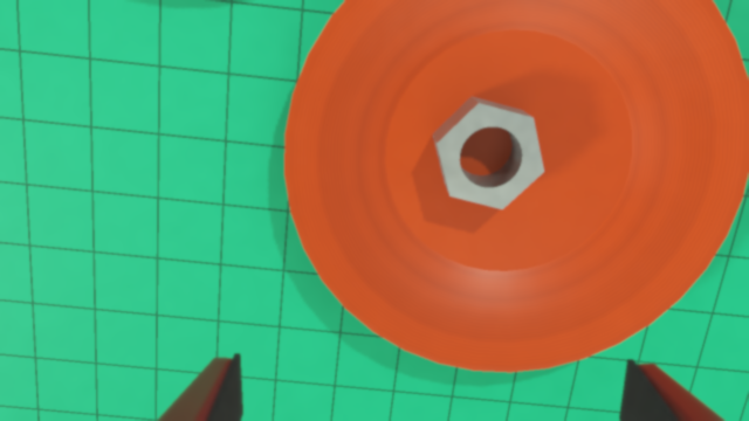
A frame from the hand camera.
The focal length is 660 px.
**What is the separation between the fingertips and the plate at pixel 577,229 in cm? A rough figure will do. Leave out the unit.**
15

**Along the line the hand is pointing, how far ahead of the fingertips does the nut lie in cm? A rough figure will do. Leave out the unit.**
12

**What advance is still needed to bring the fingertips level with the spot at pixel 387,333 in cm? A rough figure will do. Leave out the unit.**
12

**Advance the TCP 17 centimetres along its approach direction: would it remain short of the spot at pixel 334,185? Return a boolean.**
false

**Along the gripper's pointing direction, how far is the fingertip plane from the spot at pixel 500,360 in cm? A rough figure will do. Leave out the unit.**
12

